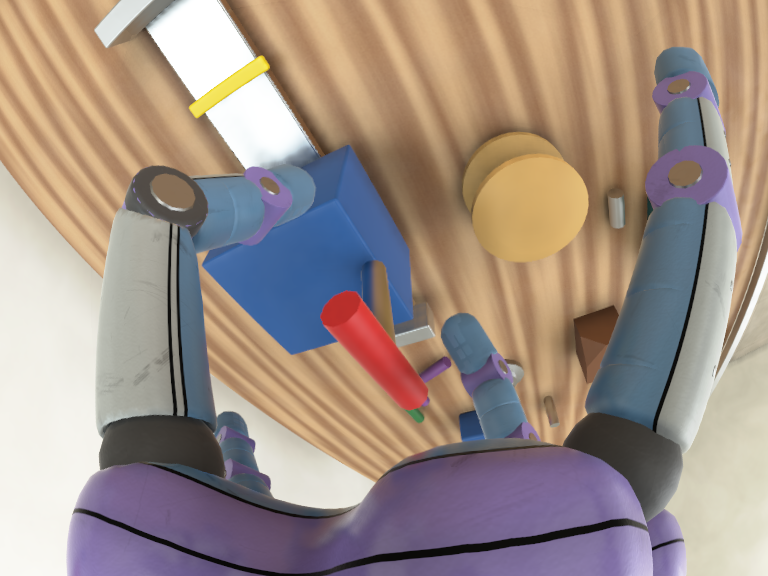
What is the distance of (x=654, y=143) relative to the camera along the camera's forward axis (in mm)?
252

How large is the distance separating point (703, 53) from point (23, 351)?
0.970 m

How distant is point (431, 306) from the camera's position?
1.296ft

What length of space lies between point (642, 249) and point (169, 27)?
0.970 feet

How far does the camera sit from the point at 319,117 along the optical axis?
256mm

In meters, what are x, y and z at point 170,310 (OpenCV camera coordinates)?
(-0.039, 0.004, 0.061)

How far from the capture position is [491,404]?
163 mm

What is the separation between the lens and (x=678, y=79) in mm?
75

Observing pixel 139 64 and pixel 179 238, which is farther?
pixel 139 64

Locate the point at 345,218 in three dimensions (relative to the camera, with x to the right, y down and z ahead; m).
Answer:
(-0.022, -0.039, 0.208)

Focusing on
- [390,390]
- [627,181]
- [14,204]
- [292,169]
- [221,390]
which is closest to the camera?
[292,169]

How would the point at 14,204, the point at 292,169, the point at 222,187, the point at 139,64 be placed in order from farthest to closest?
the point at 14,204, the point at 139,64, the point at 292,169, the point at 222,187

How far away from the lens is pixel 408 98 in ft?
0.806

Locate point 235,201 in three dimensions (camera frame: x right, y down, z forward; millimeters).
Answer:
(-42, -25, 99)

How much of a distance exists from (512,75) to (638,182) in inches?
6.35

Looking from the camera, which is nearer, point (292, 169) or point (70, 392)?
point (292, 169)

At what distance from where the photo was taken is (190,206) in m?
0.081

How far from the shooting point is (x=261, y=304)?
0.258m

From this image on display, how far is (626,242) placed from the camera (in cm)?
32.8

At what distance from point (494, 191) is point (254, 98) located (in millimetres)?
180

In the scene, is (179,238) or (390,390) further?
(390,390)

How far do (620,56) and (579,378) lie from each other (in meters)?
0.449

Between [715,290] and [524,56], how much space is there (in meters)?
0.241
